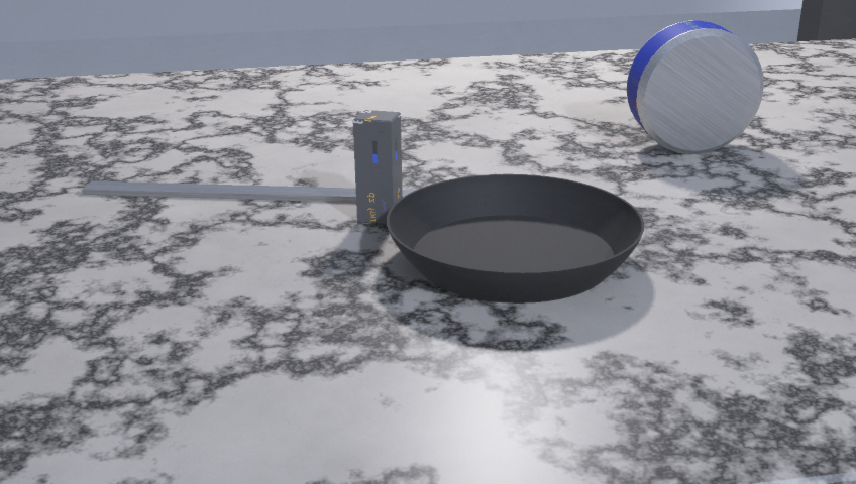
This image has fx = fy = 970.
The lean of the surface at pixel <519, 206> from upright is 38°.
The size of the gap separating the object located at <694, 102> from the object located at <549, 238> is 12.1 cm.
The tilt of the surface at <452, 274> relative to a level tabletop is 62°.
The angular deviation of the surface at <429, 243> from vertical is 90°.
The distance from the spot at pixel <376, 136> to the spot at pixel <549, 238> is 10.9 cm.
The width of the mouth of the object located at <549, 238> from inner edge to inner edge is 12.8 cm.
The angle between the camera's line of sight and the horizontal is 24°.
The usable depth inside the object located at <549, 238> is 2.0 cm.
